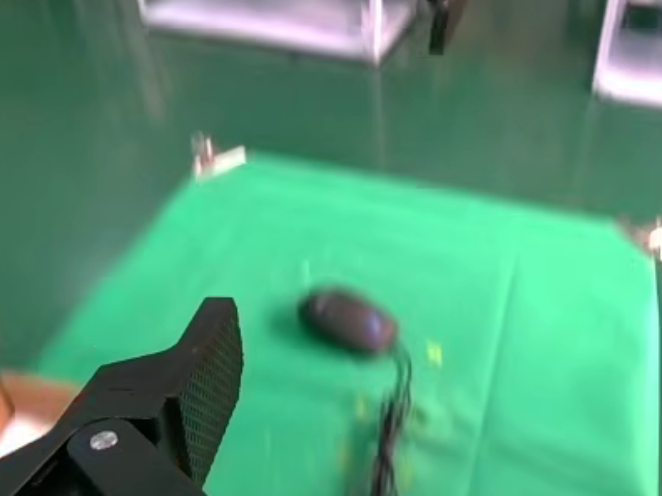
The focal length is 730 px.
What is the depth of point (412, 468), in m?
0.644
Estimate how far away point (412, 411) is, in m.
0.688
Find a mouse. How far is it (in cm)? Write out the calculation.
Pixel: (343, 318)
Opposite edges: (338, 346), (360, 294)
Apparent size = √((360 − 338)² + (346 − 294)²) = 56 px
Real size ≈ 5.8 cm
Distance = focal length × real size ÷ apparent size = 730 × 5.8 ÷ 56 = 75.6 cm
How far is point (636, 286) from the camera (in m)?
0.834
